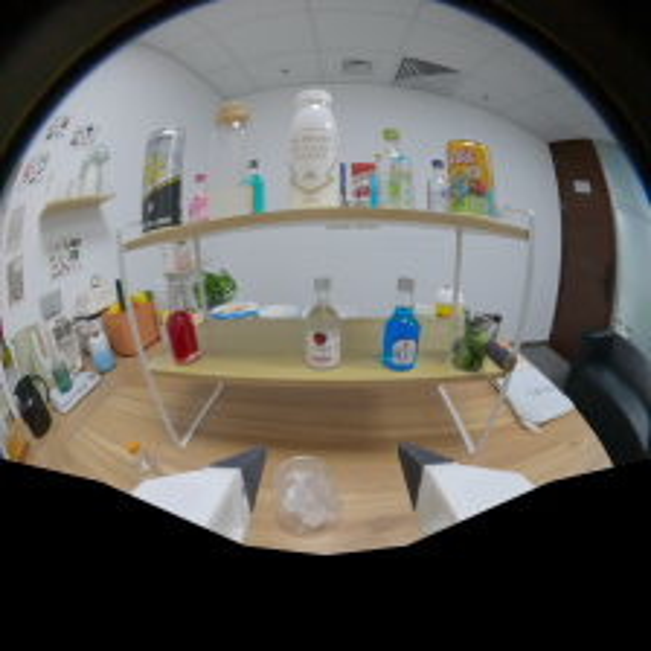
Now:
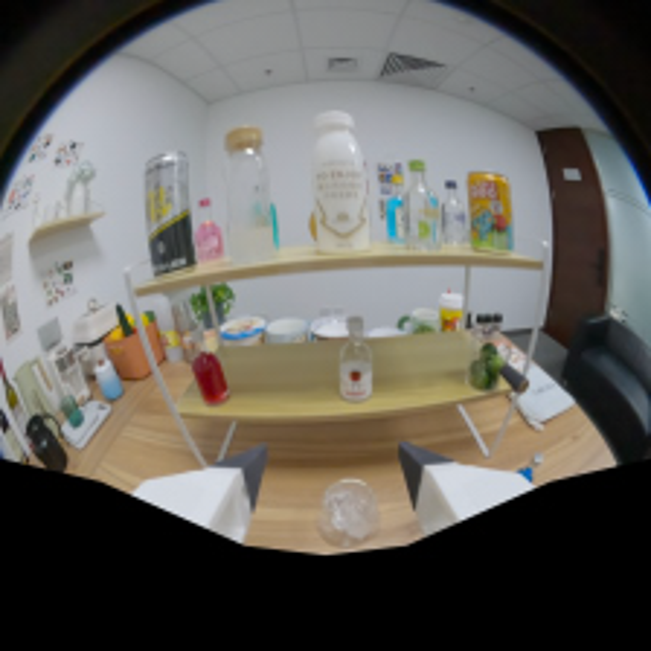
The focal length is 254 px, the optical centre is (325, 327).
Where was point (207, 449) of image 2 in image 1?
[180, 420]
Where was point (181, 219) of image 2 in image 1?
[172, 183]
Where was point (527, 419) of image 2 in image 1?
[520, 420]
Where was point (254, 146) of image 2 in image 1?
[240, 121]
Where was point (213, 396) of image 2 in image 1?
[183, 356]
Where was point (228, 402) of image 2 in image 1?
[197, 363]
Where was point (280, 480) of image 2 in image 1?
hidden
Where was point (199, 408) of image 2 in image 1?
[168, 366]
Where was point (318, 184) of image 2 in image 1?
[291, 149]
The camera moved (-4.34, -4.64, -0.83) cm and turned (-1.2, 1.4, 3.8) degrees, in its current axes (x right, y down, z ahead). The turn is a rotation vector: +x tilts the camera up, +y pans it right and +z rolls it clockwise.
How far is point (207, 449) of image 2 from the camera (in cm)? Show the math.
In image 1: (180, 420)
Lens distortion: too large to triangulate
Estimated depth: about 41.2 cm
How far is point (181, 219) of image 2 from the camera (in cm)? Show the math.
In image 1: (172, 183)
Lens distortion: too large to triangulate
Estimated depth: about 21.9 cm
